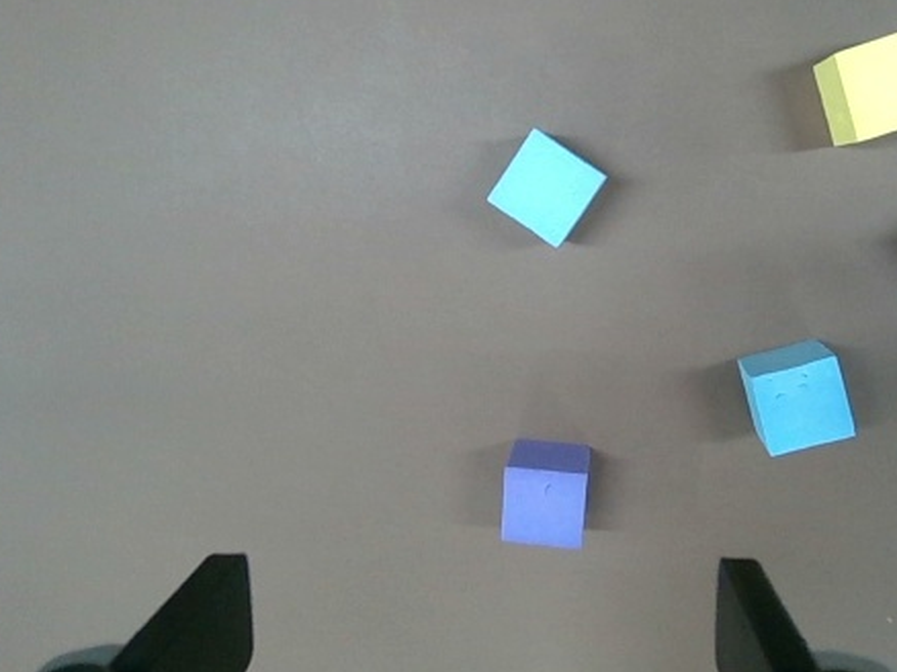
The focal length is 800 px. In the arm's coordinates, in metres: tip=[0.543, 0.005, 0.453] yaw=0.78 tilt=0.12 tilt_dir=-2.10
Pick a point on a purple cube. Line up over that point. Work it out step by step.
Purple cube: at (547, 474)
Going straight down, the gripper lands at: (587, 313)
Error right in the image ≈ -0.027 m
Error up in the image ≈ -0.111 m
Image right, in the arm's axes = (cos(yaw), sin(yaw)) = (cos(0.78), sin(0.78)) = (0.711, 0.703)
Image up, in the arm's axes = (-sin(yaw), cos(yaw)) = (-0.703, 0.711)
Move = error right × image right + error up × image up = -0.027 × (0.711, 0.703) + (-0.111) × (-0.703, 0.711) = (0.059, -0.098) m
New position = tip + move = (0.543, 0.005) + (0.059, -0.098) = (0.602, -0.093) m
Distance to move = √(0.059² + (-0.098)²) = 0.114 m
Lined up already (within 0.02 m)? 0.114 ≥ 0.02, so no
